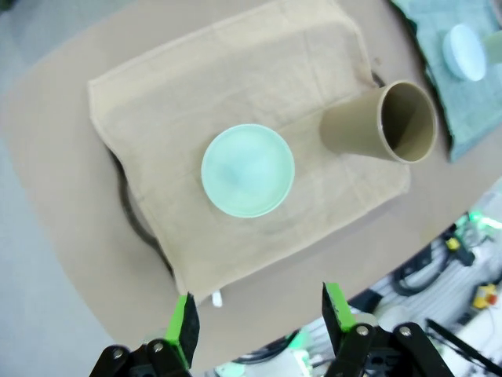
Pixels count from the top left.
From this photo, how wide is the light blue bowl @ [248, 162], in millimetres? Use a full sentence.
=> In reality, the light blue bowl @ [248, 162] is 120mm wide.
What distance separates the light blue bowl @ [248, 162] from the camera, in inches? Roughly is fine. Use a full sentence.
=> The z-distance from the camera to the light blue bowl @ [248, 162] is 15in.
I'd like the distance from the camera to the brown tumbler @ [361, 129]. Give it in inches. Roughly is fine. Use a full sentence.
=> Relative to the camera, the brown tumbler @ [361, 129] sits at a depth of 11in.
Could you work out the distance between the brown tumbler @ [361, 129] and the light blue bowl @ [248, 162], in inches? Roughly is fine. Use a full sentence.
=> The distance separating the brown tumbler @ [361, 129] and the light blue bowl @ [248, 162] is roughly 6in.
